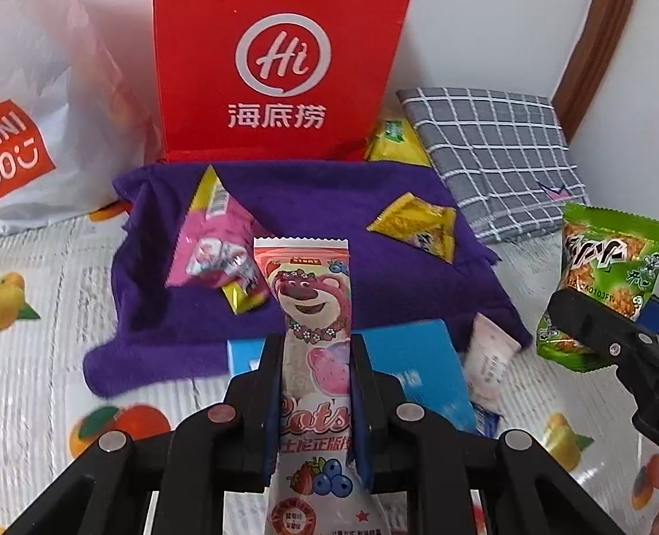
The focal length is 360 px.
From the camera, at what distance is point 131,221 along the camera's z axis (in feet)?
0.91

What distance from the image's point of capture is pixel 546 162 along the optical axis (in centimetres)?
49.7

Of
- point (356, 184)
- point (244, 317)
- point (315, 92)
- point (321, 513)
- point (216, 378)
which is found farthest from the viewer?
point (356, 184)

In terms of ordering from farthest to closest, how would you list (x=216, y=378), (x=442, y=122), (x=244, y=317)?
1. (x=442, y=122)
2. (x=244, y=317)
3. (x=216, y=378)

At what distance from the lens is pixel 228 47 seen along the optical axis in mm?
251

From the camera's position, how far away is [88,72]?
21.5 centimetres

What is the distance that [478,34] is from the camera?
42.4 centimetres

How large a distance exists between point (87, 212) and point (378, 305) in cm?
31.1

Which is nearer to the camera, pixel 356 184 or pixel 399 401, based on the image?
pixel 399 401

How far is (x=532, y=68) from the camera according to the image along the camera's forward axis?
494 millimetres

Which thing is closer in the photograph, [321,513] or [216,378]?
[321,513]

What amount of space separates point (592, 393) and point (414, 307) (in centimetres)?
24.0

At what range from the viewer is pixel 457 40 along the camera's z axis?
16.82 inches

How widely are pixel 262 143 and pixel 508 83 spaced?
46.2 cm

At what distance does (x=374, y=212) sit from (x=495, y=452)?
1.116ft

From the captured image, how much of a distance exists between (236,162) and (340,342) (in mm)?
294

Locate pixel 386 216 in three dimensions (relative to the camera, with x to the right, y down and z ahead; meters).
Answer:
(0.061, -0.054, 0.372)

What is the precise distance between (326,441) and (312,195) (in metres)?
0.33

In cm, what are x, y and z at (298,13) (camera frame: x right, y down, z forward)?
(-2.4, -21.0, 24.2)

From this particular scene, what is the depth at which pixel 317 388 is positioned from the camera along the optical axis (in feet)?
0.31

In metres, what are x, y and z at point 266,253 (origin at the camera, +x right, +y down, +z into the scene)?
(-0.023, -0.005, 0.133)

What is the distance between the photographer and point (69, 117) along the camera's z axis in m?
0.21

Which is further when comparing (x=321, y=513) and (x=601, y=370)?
(x=601, y=370)
